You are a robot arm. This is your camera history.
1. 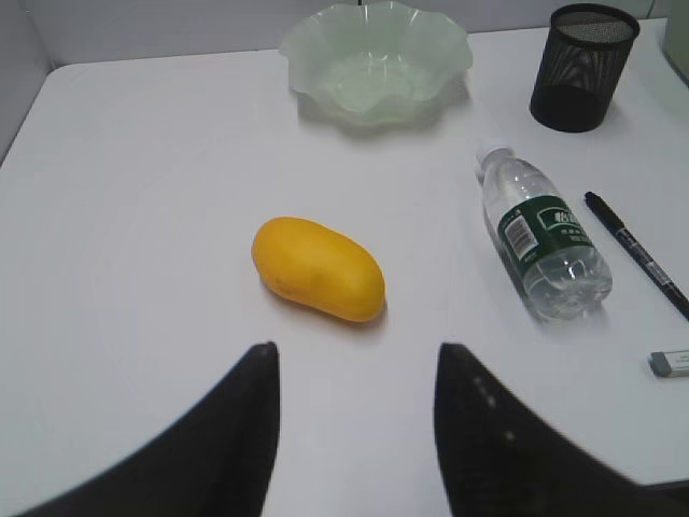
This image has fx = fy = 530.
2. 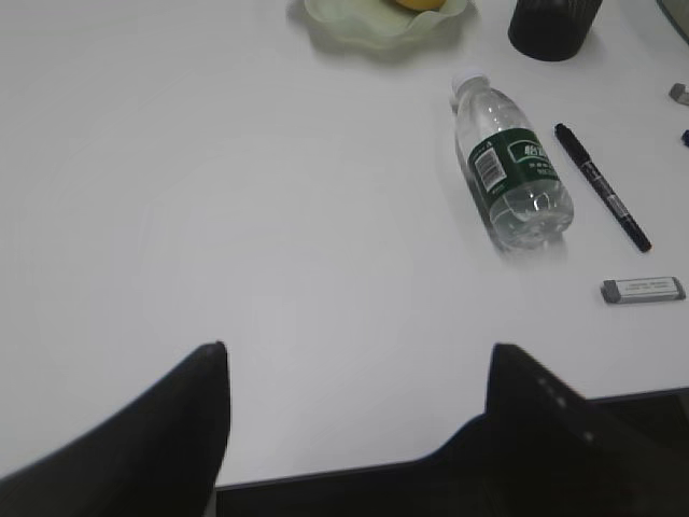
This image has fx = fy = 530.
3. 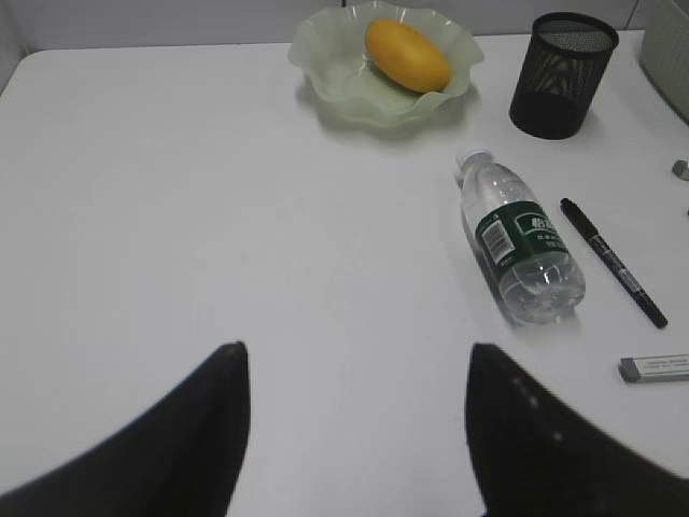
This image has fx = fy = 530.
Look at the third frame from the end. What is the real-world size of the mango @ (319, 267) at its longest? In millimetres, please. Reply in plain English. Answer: Probably 114 millimetres.
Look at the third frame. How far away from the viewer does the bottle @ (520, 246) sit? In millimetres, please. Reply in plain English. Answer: The camera is 398 millimetres from the bottle @ (520, 246).
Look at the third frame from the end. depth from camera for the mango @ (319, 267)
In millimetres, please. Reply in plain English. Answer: That's 391 millimetres.
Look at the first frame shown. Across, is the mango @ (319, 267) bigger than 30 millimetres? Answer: Yep.
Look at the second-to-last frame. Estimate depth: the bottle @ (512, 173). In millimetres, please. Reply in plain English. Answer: That's 401 millimetres.
